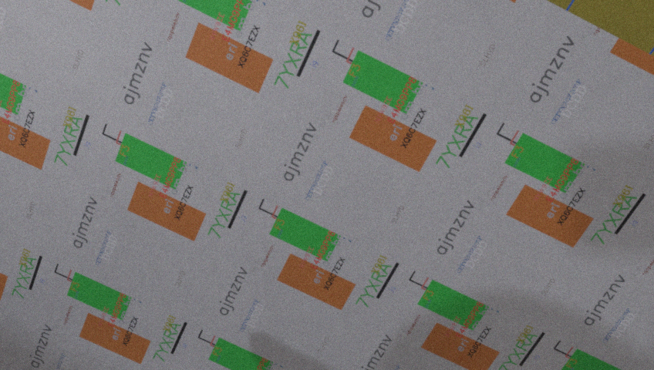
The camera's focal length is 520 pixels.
the point at <191, 115> depth value (cm): 14.8
camera depth of the point at <161, 45> (cm): 14.3
the point at <117, 132> depth estimate (cm): 15.1
the point at <281, 147> observed depth (cm): 14.9
the point at <532, 131> observed depth (cm): 14.2
